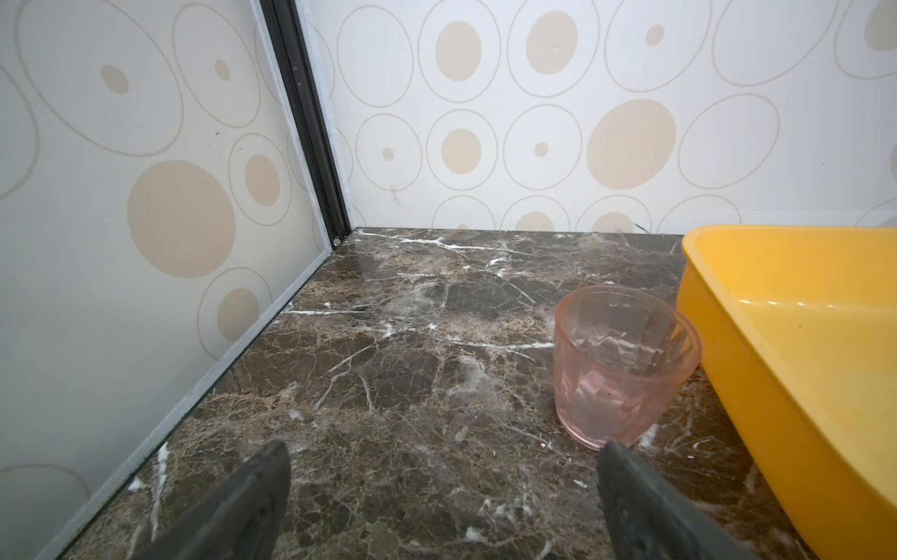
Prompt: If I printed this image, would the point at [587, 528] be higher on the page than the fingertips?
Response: no

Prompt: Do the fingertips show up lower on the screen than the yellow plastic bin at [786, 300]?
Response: yes

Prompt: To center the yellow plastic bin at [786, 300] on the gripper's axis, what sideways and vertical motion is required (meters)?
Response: 0.305 to the right, 0.051 down

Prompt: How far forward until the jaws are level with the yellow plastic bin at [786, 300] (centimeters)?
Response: 17.5

